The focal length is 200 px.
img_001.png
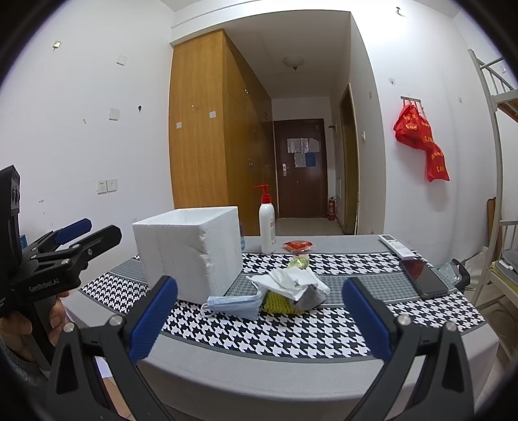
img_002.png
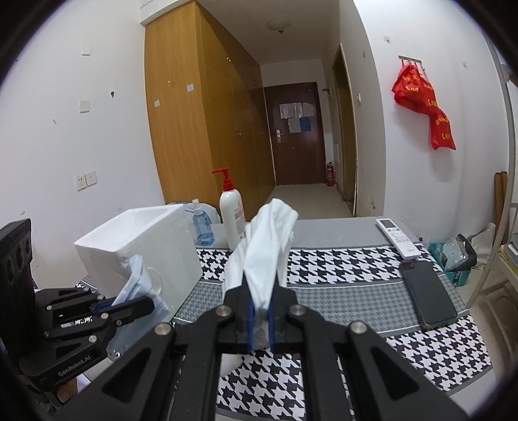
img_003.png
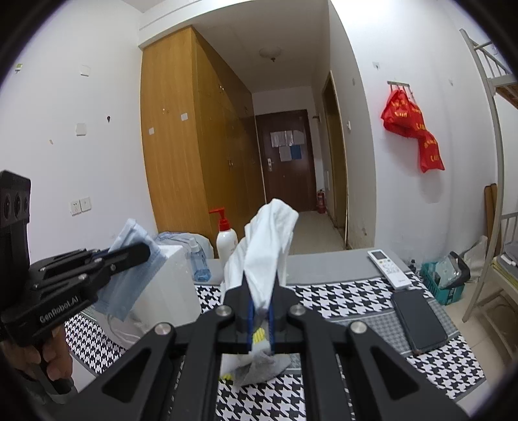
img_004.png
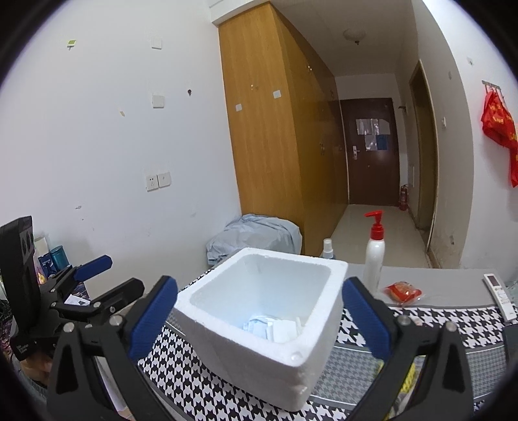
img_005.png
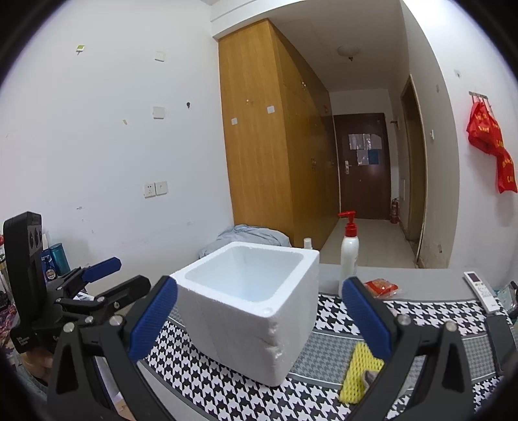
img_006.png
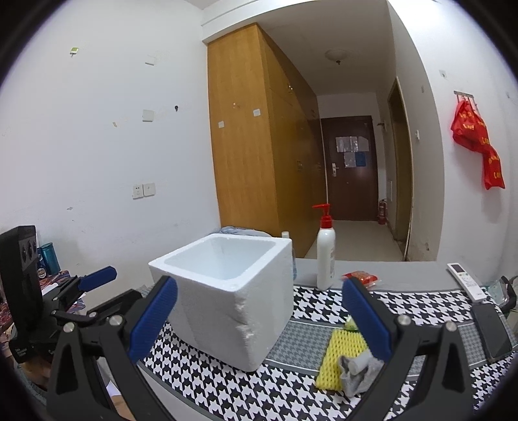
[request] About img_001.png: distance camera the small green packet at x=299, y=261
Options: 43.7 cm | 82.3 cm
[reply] 43.7 cm
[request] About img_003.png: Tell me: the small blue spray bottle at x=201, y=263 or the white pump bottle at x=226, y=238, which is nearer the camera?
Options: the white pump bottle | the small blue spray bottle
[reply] the white pump bottle
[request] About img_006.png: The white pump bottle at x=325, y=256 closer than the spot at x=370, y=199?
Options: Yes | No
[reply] Yes
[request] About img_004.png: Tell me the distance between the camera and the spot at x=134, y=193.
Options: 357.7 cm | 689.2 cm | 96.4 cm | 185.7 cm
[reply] 96.4 cm
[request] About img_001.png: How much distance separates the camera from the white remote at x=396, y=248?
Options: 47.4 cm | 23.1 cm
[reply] 47.4 cm
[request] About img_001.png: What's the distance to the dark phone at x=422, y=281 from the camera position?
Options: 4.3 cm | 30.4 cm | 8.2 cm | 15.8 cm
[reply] 30.4 cm
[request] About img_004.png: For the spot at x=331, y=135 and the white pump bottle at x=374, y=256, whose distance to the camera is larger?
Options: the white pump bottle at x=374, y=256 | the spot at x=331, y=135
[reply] the spot at x=331, y=135
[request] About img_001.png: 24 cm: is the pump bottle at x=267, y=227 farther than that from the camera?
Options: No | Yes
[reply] Yes
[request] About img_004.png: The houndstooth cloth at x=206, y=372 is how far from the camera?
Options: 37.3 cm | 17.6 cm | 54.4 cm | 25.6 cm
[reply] 25.6 cm
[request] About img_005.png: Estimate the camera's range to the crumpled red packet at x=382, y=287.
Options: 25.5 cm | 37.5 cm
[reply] 37.5 cm
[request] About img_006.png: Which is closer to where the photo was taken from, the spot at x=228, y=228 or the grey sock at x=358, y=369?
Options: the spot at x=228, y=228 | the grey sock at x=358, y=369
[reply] the grey sock at x=358, y=369
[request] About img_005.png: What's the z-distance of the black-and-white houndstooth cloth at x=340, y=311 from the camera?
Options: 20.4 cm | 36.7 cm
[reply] 36.7 cm
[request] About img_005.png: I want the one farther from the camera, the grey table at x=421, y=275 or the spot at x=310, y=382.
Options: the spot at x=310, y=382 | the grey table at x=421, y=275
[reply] the grey table at x=421, y=275
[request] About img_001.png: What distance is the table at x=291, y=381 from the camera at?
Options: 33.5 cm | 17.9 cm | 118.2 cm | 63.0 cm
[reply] 17.9 cm
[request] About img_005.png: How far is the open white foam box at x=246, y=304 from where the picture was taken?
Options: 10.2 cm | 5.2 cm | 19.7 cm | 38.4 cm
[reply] 19.7 cm
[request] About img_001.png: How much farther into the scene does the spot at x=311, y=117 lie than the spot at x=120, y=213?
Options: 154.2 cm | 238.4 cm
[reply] 238.4 cm
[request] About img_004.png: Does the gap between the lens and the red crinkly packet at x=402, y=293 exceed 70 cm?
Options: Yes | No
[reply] No
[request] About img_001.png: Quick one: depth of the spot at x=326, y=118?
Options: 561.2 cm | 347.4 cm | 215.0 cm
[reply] 347.4 cm
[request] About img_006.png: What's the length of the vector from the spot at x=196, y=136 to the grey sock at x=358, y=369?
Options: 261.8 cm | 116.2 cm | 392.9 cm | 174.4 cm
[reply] 174.4 cm
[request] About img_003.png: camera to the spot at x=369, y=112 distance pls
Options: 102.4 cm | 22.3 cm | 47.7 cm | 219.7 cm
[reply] 102.4 cm
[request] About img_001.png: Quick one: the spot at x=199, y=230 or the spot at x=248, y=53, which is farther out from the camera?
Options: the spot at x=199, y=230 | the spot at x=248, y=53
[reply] the spot at x=248, y=53
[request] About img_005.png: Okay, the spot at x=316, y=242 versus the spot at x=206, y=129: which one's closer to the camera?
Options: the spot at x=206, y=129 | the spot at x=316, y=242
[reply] the spot at x=206, y=129
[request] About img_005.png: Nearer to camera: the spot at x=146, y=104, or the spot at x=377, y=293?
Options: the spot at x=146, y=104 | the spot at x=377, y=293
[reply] the spot at x=377, y=293
